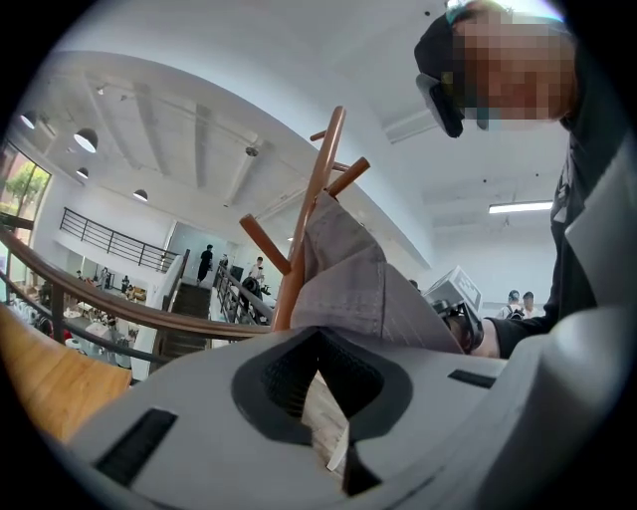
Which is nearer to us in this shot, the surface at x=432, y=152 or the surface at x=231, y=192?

the surface at x=432, y=152

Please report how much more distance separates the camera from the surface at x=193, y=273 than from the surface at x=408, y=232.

278 cm

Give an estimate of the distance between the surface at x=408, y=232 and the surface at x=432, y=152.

137 cm

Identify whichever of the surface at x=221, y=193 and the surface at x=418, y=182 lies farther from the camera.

the surface at x=221, y=193

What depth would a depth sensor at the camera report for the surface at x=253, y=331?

70 cm

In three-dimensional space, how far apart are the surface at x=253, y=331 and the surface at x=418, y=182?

332 cm

